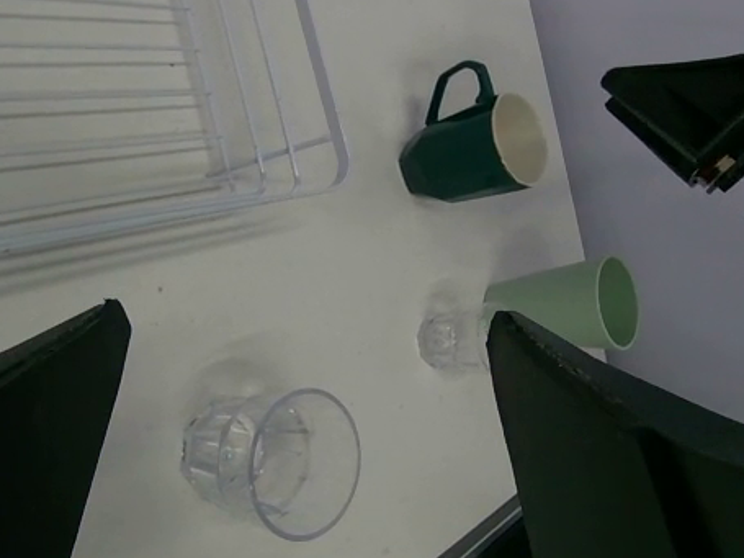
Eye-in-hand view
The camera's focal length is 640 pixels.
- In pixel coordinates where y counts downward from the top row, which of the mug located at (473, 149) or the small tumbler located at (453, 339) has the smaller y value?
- the mug
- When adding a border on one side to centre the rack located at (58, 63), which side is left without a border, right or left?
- right
